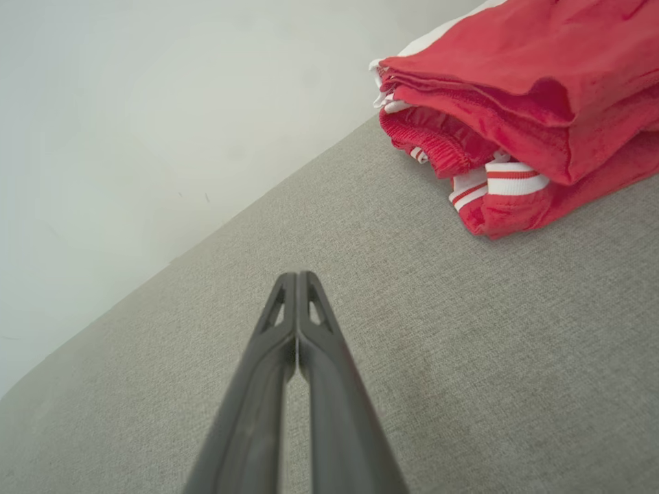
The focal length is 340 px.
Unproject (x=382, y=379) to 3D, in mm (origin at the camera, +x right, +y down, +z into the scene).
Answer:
(29, 72, 179)

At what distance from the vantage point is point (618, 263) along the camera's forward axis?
16.1 centimetres

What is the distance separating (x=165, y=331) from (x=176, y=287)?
0.07 metres

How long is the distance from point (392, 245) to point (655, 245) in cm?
13.5

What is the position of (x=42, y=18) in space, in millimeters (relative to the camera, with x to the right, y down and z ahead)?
(-411, -330, 459)

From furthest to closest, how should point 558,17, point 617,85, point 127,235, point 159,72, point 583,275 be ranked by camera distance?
point 127,235
point 159,72
point 558,17
point 583,275
point 617,85

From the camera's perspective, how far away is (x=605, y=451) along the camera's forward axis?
0.393 ft

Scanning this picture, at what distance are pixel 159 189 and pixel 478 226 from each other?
22.91 inches

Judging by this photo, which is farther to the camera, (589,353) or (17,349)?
(17,349)

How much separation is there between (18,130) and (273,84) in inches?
16.69

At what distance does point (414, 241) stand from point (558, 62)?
0.12 metres

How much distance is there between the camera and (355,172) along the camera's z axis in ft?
1.13

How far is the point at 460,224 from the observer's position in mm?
223

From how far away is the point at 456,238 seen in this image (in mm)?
217

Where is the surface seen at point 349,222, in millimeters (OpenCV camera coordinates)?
(17, -21, 285)

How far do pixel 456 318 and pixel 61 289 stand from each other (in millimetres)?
794

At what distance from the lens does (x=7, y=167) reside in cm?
53.5

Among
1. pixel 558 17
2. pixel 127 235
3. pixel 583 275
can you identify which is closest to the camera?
pixel 583 275

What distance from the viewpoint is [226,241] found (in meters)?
0.40

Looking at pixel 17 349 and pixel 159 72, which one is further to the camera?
pixel 17 349

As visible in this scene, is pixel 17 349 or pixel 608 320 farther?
pixel 17 349

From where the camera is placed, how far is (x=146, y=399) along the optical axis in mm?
266

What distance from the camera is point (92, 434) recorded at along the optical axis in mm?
273
